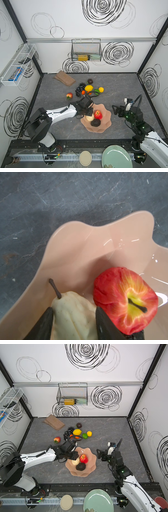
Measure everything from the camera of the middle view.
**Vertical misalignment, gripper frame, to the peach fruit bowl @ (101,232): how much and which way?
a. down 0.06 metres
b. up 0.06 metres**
b

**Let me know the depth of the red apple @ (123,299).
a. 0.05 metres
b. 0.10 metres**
b

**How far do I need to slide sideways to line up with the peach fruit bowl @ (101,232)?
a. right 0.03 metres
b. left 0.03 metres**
a

